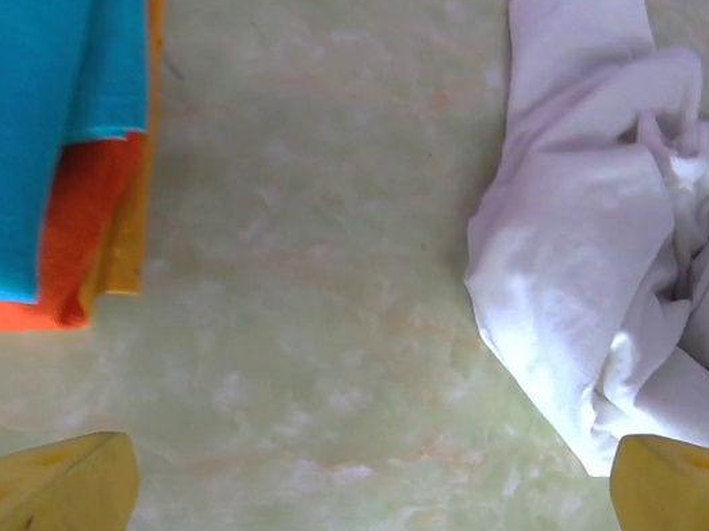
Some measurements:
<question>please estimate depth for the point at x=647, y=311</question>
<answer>about 9.1 inches</answer>
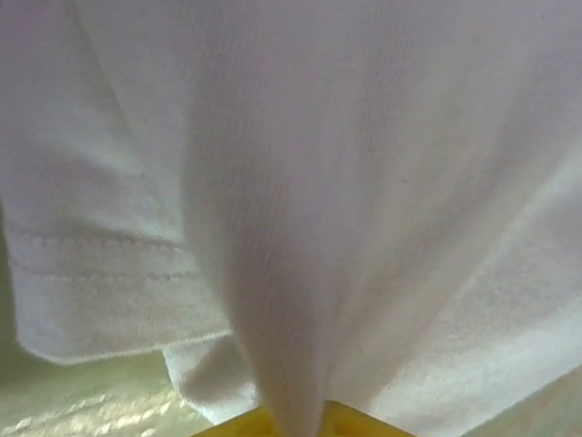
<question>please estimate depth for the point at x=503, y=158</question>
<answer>about 5.3 inches</answer>
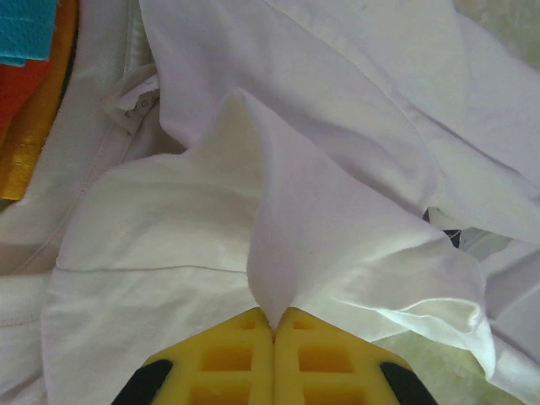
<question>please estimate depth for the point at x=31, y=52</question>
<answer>about 3.4 inches</answer>
